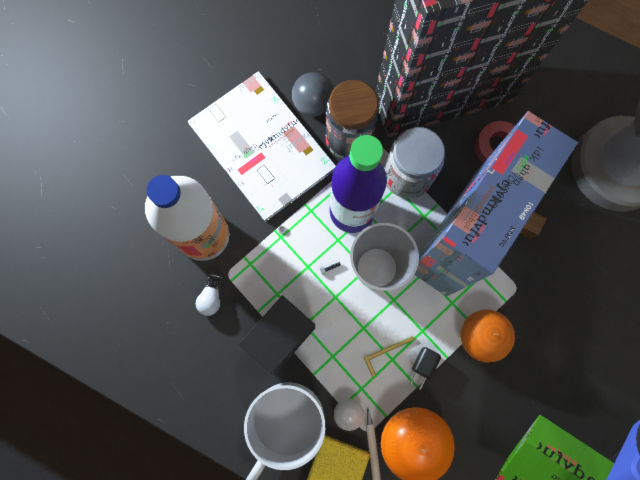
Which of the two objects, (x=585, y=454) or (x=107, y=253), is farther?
(x=107, y=253)

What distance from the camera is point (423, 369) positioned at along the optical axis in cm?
72.1

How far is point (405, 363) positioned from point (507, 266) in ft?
0.602

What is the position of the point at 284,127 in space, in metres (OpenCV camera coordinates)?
(-0.047, -0.150, 0.793)

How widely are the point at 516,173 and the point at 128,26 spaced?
1.895 feet

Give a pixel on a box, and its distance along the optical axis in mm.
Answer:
(494,206), 571 mm

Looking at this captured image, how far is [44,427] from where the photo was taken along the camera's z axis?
1.095 meters

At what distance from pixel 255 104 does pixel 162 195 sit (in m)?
0.277

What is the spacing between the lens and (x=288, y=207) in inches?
30.88

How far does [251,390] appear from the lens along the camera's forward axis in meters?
0.738

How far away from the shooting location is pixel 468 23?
557 millimetres

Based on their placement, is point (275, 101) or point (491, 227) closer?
point (491, 227)

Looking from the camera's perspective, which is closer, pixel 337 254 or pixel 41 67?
pixel 337 254

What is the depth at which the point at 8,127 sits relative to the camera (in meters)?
0.804

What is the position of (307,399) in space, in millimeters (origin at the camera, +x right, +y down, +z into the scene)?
(-15, 197, 732)

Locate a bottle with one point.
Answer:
(358,186)

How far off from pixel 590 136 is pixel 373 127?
11.47 inches

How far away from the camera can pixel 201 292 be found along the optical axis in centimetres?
76.1

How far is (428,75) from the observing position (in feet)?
2.116
